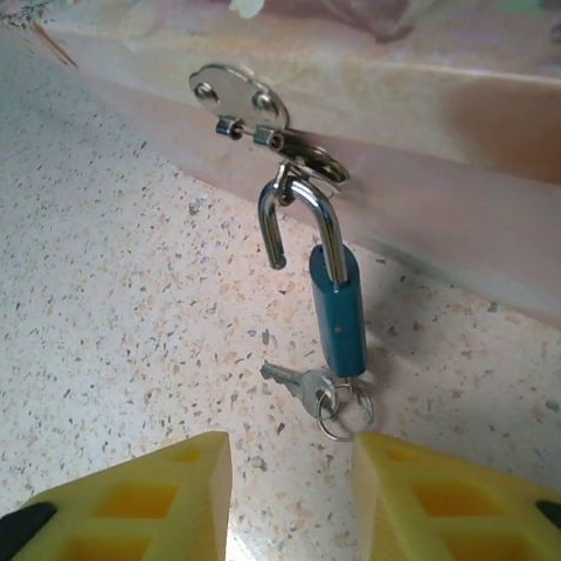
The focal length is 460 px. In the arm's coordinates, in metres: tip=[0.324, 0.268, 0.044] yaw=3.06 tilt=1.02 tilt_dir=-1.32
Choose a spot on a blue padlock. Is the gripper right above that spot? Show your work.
Blue padlock: pixel (333, 265)
Going straight down, the gripper lands at: (353, 469)
Gap right in the picture ~ 0.016 m, ignoring height (the point only appears left of the landing spot because of the viewpoint)
Gap up in the picture ~ 0.034 m
Picture right, in the arm's axes = (cos(yaw), sin(yaw)) = (cos(3.06), sin(3.06)) = (-0.997, 0.082)
Picture up, in the arm's axes = (-sin(yaw), cos(yaw)) = (-0.082, -0.997)
Move = gap right * picture right + gap up * picture up = 0.016 * (-0.997, 0.082) + 0.034 * (-0.082, -0.997) = (-0.019, -0.033) m
New position = tip + move = (0.324, 0.268) + (-0.019, -0.033) = (0.305, 0.235) m
Length of the move = sqrt((-0.019)**2 + (-0.033)**2) = 0.038 m
Lined up (within 0.02 m)? 0.038 >= 0.02, so no
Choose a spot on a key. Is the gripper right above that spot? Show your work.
Key: pixel (307, 386)
Going straight down, the gripper lands at: (353, 469)
Gap right in the picture ~ -0.012 m
Gap up in the picture ~ 0.023 m
Picture right, in the arm's axes = (cos(yaw), sin(yaw)) = (cos(3.06), sin(3.06)) = (-0.997, 0.082)
Picture up, in the arm's axes = (-sin(yaw), cos(yaw)) = (-0.082, -0.997)
Move = gap right * picture right + gap up * picture up = -0.012 * (-0.997, 0.082) + 0.023 * (-0.082, -0.997) = (0.010, -0.024) m
New position = tip + move = (0.324, 0.268) + (0.010, -0.024) = (0.334, 0.244) m
Length of the move = sqrt(0.010**2 + (-0.024)**2) = 0.026 m
Lined up (within 0.02 m)? 0.026 >= 0.02, so no
